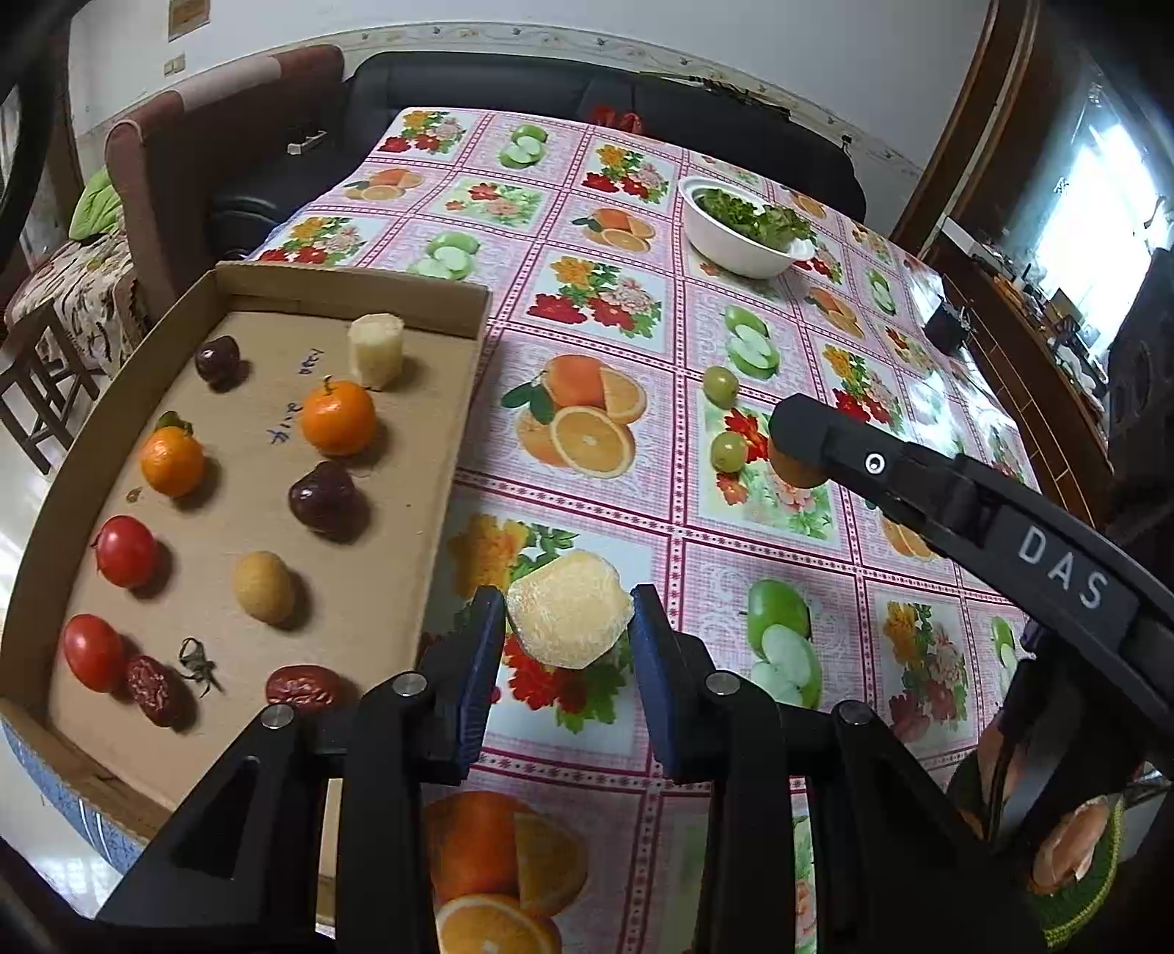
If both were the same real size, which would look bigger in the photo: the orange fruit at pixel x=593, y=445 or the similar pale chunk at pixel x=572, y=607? The similar pale chunk
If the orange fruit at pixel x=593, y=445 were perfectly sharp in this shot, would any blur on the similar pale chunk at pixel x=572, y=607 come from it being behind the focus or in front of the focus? In front of the focus
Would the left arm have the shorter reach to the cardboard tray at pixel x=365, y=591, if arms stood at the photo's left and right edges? Yes
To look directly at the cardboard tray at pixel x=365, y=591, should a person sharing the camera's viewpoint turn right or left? Left
